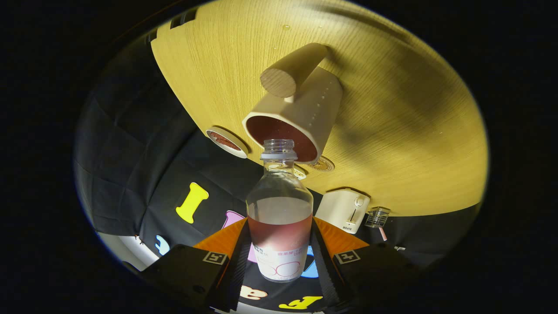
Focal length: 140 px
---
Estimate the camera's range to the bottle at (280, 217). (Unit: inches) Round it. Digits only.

4

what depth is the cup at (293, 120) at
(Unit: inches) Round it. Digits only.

4

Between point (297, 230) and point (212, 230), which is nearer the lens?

point (297, 230)

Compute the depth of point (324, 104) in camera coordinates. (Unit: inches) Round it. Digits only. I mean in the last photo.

5

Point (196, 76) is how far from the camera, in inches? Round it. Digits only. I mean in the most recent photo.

10

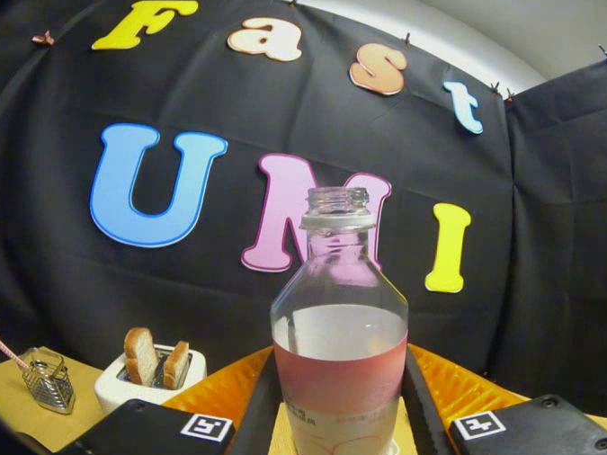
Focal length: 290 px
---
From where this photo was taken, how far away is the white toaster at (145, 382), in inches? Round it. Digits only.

11

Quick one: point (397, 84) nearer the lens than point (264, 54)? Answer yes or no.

no

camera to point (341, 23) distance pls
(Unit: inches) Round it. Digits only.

33

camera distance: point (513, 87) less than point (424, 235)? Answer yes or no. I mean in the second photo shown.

no

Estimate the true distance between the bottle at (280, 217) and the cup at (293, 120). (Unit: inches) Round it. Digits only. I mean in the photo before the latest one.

3

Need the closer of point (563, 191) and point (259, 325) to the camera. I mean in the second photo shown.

point (259, 325)

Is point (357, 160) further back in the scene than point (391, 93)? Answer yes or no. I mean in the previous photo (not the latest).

yes

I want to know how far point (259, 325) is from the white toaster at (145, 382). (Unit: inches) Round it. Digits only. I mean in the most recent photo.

14

